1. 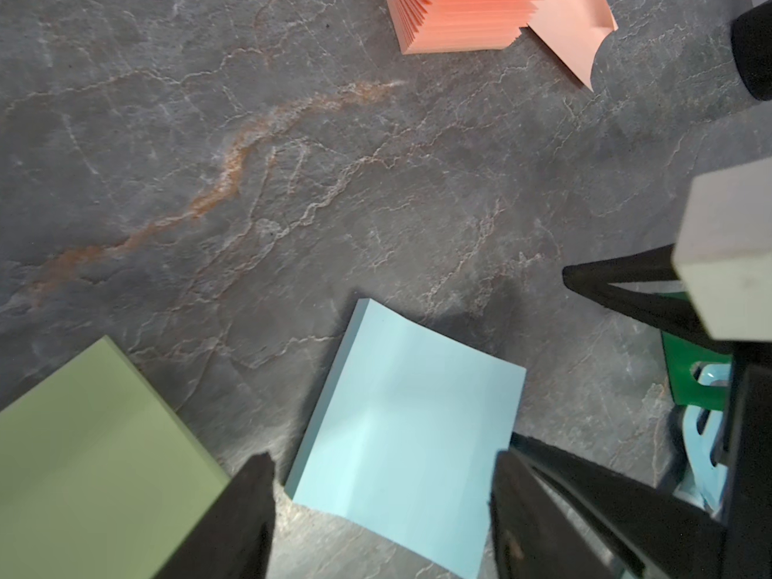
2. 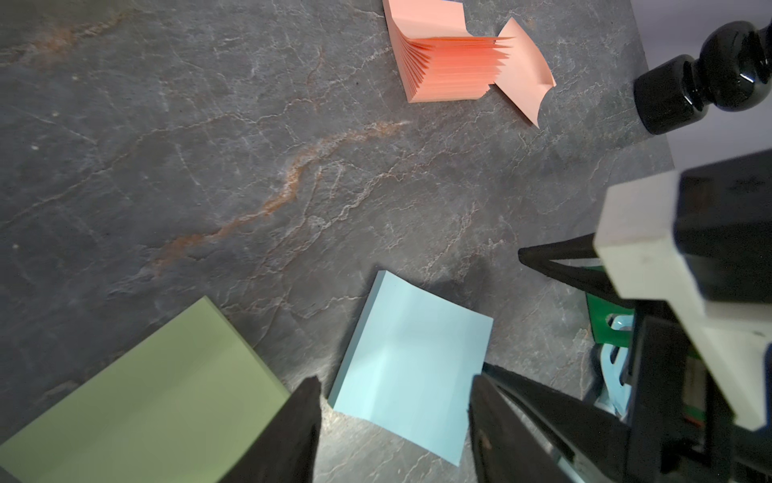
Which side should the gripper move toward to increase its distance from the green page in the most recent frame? right
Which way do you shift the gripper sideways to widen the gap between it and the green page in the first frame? right
